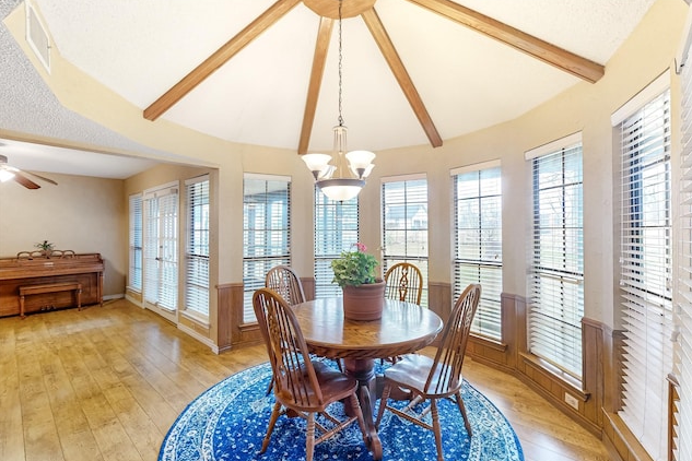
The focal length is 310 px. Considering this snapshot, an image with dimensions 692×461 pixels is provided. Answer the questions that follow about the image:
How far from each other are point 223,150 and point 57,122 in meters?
1.61

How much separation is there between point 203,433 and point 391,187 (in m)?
3.24

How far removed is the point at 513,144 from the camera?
307 centimetres

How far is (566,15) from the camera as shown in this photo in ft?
6.42

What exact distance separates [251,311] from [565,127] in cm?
386

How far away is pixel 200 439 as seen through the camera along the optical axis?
7.10 feet

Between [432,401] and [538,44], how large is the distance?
2.58m

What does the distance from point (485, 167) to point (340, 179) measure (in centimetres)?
197

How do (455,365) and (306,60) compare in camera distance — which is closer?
(455,365)

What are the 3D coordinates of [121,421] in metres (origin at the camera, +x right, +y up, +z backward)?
(-1.74, -1.48, -2.40)

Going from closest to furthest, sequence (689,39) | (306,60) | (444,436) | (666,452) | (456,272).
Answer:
1. (689,39)
2. (666,452)
3. (444,436)
4. (306,60)
5. (456,272)

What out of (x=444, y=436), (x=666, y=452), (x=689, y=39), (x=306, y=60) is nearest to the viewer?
(x=689, y=39)

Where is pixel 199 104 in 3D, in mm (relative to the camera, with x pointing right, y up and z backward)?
(-1520, 1311, -3201)

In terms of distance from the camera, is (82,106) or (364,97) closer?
(82,106)

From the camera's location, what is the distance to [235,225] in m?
3.88

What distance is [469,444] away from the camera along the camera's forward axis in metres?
2.10

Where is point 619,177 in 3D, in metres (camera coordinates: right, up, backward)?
(1.78, 0.35, -2.00)

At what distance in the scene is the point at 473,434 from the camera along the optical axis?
7.23 ft

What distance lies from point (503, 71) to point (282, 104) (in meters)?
2.27

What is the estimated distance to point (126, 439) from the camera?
86.0 inches

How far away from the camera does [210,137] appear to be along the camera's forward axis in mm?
3668

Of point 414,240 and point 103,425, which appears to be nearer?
point 103,425

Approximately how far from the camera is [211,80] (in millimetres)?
2998
